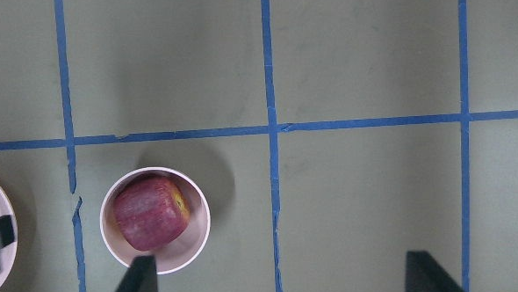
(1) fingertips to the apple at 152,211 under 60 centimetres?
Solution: yep
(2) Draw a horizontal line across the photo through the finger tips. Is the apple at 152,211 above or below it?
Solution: above
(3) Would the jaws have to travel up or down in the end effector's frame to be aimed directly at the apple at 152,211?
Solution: down
